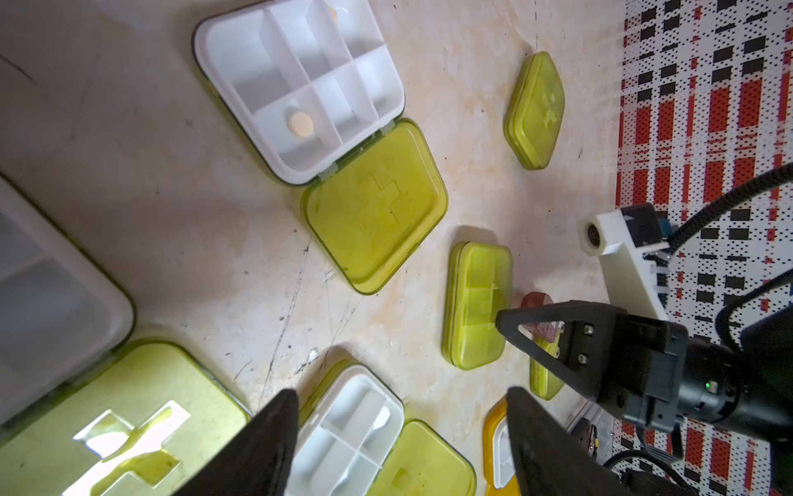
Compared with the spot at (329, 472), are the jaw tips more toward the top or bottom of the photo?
top
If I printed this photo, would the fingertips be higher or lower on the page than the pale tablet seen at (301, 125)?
lower
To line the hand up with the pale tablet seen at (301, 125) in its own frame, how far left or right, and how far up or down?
left 4.8 cm, up 7.5 cm
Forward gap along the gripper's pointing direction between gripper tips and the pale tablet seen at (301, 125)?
approx. 8.5 cm
